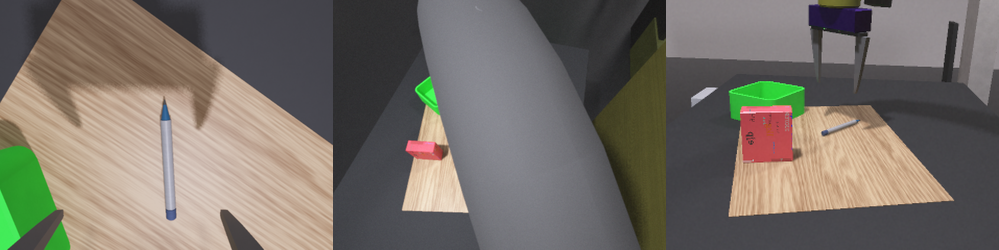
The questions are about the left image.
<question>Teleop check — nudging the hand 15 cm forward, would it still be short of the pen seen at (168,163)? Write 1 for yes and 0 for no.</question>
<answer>0</answer>
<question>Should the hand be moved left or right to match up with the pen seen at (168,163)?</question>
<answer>I'd say right.</answer>
